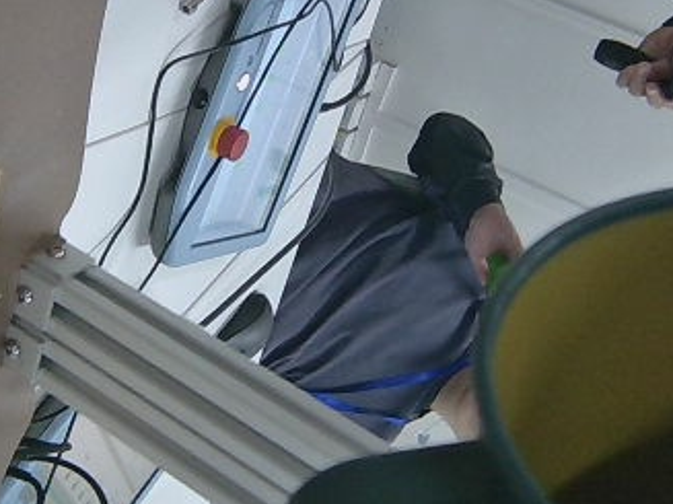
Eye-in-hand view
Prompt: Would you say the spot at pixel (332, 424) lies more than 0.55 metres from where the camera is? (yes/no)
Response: no

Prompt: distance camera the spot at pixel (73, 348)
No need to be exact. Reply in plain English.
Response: It's 0.46 metres away.

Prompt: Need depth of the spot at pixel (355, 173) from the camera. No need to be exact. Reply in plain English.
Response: The depth is 1.54 metres.

